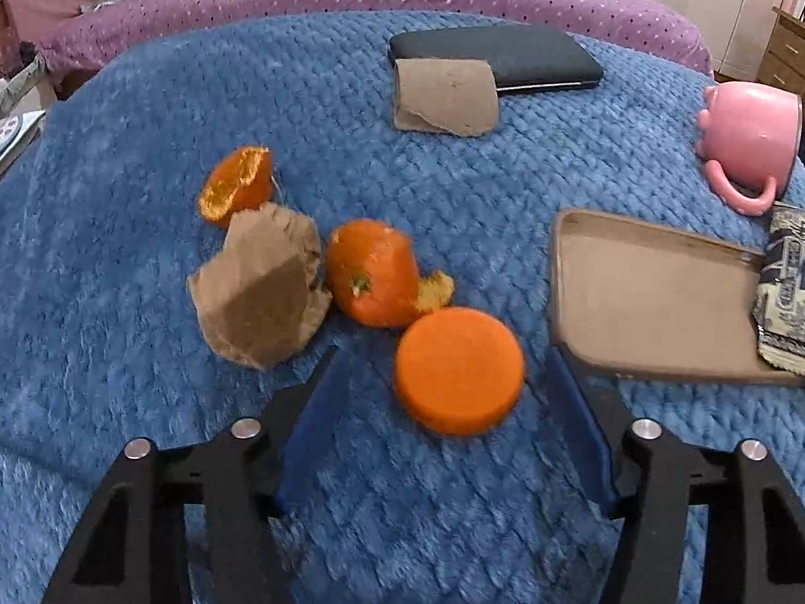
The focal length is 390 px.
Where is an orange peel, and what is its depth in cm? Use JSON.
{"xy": [375, 273], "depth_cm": 12.3}
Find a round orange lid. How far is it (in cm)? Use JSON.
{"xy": [459, 363], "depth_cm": 11.4}
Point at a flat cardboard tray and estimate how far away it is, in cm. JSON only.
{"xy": [655, 296], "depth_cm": 14.6}
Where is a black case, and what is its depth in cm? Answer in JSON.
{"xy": [509, 57], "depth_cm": 25.7}
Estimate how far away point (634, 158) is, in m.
0.22
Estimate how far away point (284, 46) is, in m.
0.27
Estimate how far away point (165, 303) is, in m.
0.13
